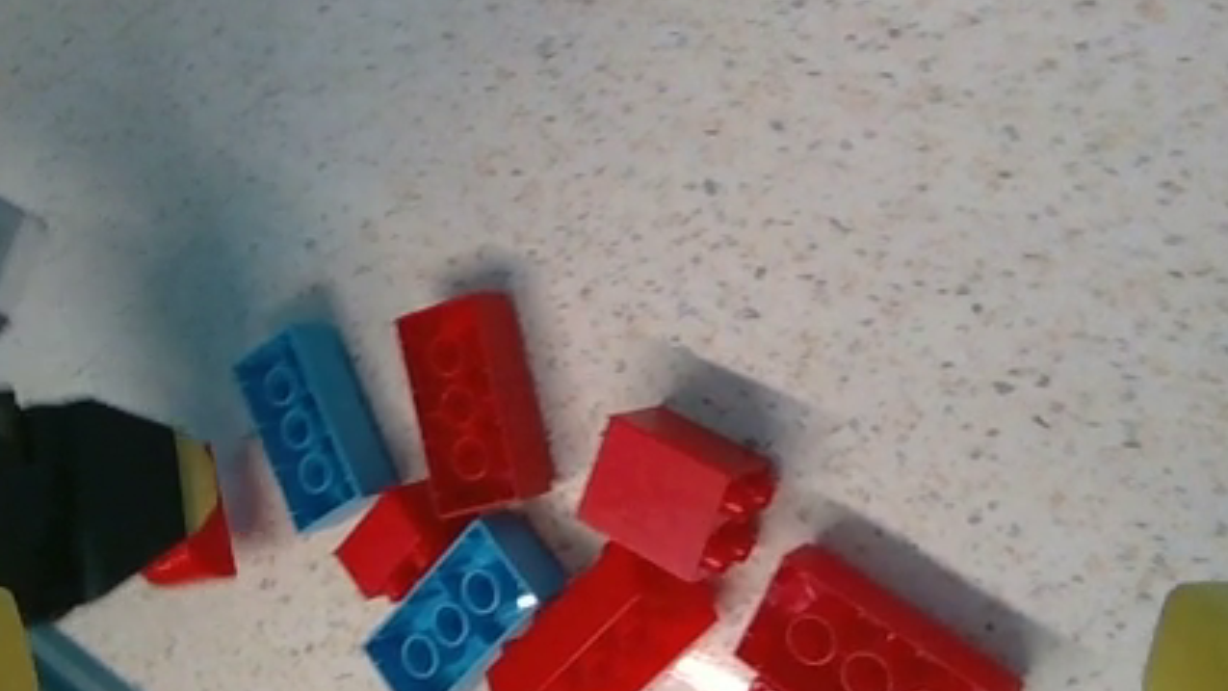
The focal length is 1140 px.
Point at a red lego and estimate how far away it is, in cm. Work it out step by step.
Position in the image: (674, 490)
Edge pixels: (599, 458), (756, 532)
Span in the image = √((756 - 599)² + (532 - 458)²) = 174 px
Physical span ≈ 4.8 cm
Distance = focal length · physical span / span in the image = 1140 · 4.8 / 174 = 31.4 cm
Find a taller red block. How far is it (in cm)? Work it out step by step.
Position in the image: (463, 345)
Edge pixels: (450, 302), (498, 507)
Span in the image = √((498 - 450)² + (507 - 302)²) = 211 px
Physical span ≈ 6.4 cm
Distance = focal length · physical span / span in the image = 1140 · 6.4 / 211 = 34.6 cm
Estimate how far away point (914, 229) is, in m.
0.302
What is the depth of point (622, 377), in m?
0.343
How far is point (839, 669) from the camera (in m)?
0.286
